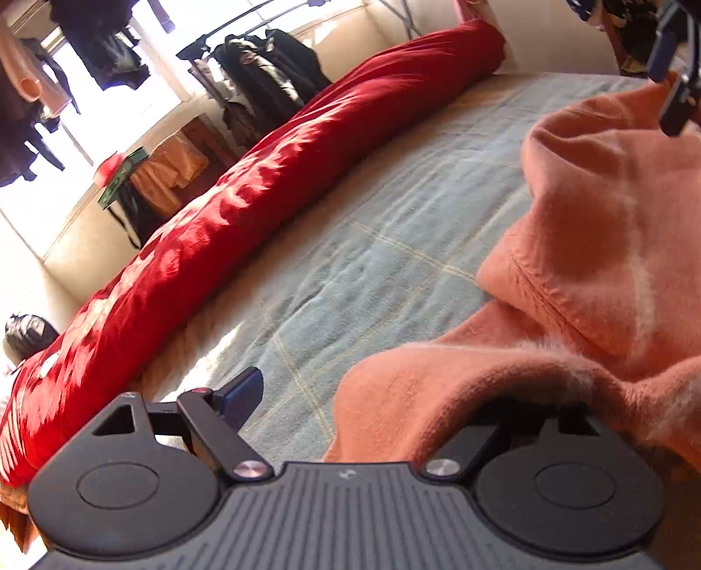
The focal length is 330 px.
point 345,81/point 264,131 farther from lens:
point 264,131
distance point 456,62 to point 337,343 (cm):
66.4
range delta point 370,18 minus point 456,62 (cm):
131.3
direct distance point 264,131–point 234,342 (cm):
125.3
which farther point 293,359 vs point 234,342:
point 234,342
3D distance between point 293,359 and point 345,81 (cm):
73.1
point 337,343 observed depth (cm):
28.2
